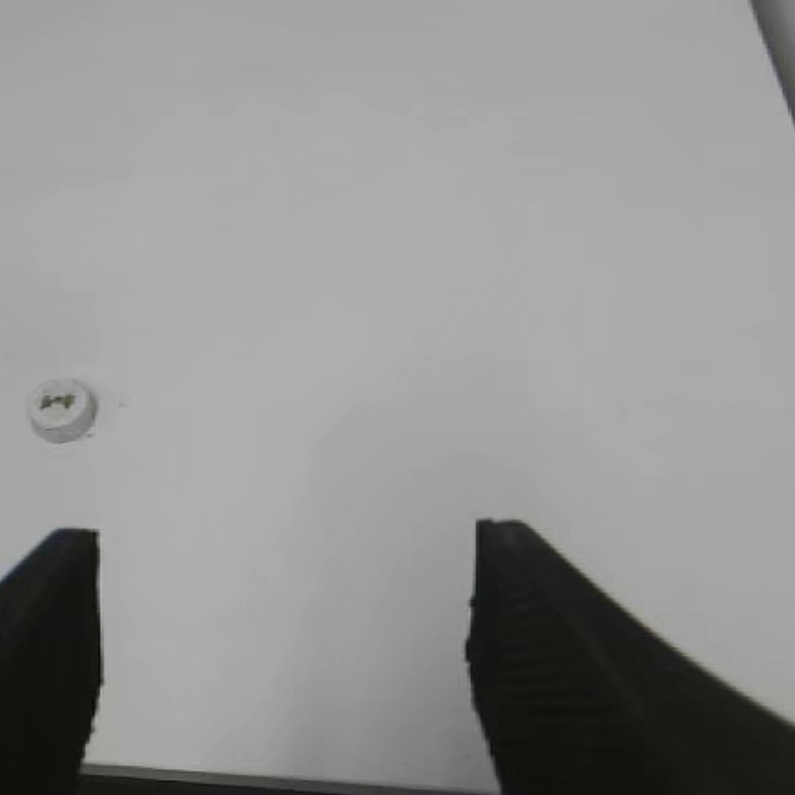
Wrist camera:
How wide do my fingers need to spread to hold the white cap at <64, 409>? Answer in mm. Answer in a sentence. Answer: The white cap at <64, 409> has a width of 30 mm.
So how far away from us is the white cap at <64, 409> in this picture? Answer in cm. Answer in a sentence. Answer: The camera is separated from the white cap at <64, 409> by 40.0 cm.
